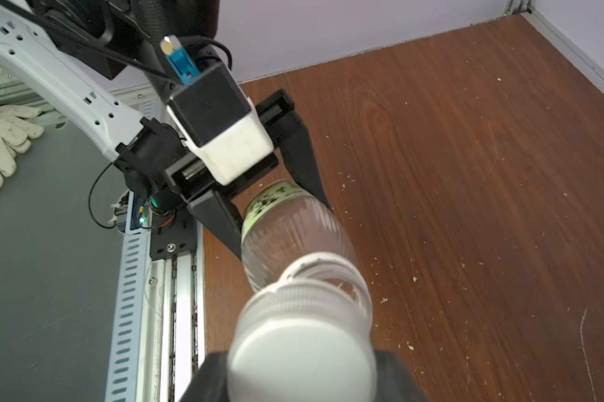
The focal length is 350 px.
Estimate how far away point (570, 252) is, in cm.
45.6
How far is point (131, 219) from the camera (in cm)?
57.1
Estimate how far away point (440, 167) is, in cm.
55.6
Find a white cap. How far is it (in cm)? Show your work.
Location: (301, 357)
Edge pixels: (228, 365), (375, 365)
Apparent size = 375 − 228 = 147 px
Real size ≈ 3.6 cm
Distance = focal length × real size / apparent size = 350 × 3.6 / 147 = 8.6 cm
